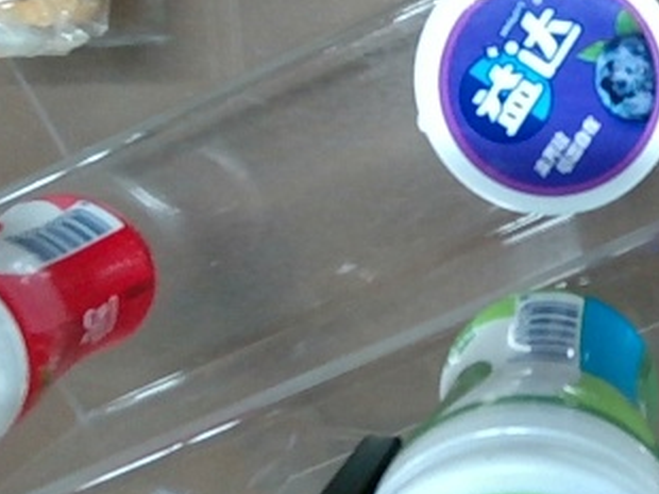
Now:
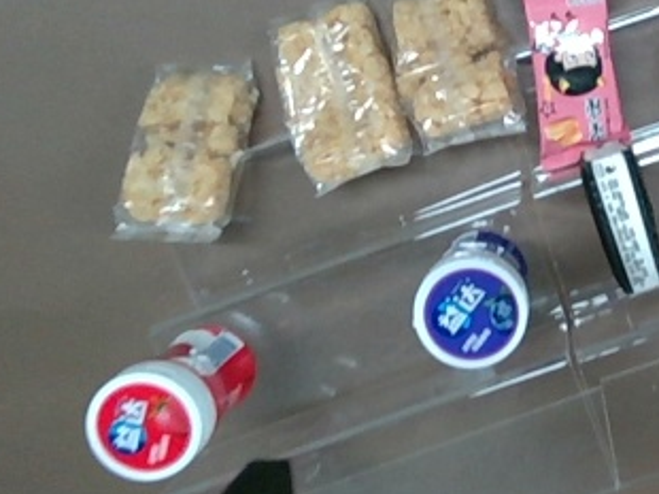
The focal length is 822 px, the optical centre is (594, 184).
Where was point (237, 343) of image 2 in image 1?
[106, 222]
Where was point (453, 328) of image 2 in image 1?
[513, 120]
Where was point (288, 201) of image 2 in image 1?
[222, 3]
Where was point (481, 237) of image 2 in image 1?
out of view
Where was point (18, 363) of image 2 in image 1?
out of view
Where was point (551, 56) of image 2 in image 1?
out of view
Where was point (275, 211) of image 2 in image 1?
[201, 20]
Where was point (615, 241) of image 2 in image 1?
out of view
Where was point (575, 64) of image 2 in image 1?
out of view
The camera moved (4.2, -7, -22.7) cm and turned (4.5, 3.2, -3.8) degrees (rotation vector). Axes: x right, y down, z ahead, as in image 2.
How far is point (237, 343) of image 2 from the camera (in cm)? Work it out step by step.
Match in image 1: (106, 222)
Lens distortion: small
With the camera's turn undone = (106, 222) rotated by (-4.5, -3.2, 3.8) degrees = (35, 254)
Parallax in x = 35 − 237 = -202 px
Pixels from centre = 35 − 594 = -559 px
Depth = (focal length × move right − pixels from centre × move ahead) / parallax = (822 × 4.2 − (-559) × (-22.7)) / (-202) = (3452.4 − 12689.3) / (-202) = -9236.9 / (-202) = 45.7 cm
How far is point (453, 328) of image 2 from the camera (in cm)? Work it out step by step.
Match in image 1: (513, 120)
Lens distortion: small
With the camera's turn undone = (513, 120) rotated by (-4.5, -3.2, 3.8) degrees = (469, 178)
Parallax in y = 178 − 328 = -150 px
Pixels from centre = 178 − 184 = -6 px
Depth = (focal length × move down − pixels from centre × move ahead) / parallax = (822 × (-7) − (-6) × (-22.7)) / (-150) = (-5754 − 136.2) / (-150) = -5890.2 / (-150) = 39.3 cm
